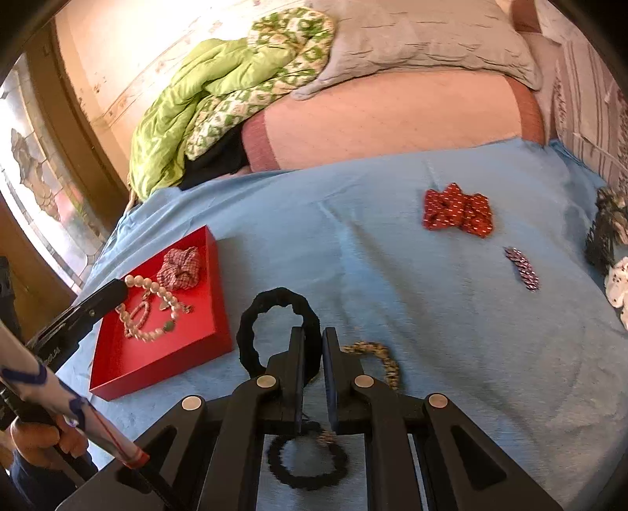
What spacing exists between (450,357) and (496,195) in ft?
0.88

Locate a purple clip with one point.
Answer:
(522, 269)

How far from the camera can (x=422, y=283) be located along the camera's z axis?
0.723 feet

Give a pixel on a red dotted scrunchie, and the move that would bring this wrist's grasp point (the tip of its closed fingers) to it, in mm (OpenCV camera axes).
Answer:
[457,210], offset (165, -104, 99)

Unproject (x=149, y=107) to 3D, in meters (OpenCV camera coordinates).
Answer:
(-0.610, -0.620, 0.602)

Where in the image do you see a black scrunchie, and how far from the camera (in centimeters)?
[251, 315], 13.7 centimeters

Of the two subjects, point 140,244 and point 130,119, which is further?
point 130,119

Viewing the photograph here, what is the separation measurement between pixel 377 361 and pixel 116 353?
379 millimetres

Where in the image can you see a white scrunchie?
[618, 283]

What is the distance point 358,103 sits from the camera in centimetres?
43.3

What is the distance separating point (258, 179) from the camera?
1.828 ft

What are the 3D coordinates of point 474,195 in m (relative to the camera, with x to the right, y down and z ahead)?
(0.204, -0.094, 0.236)

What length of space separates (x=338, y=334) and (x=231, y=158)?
62.2cm

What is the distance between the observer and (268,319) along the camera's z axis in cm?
25.2

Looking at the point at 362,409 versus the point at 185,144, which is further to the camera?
the point at 185,144

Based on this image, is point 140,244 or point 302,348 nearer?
point 302,348

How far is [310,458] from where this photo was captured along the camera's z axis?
0.14 metres

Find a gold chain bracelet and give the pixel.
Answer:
[387, 358]

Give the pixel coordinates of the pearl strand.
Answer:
[157,291]

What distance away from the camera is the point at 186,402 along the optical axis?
0.07 m

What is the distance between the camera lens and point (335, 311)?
0.767 ft

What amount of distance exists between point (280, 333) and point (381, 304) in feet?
0.34

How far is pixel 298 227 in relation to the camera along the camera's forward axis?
0.35 metres
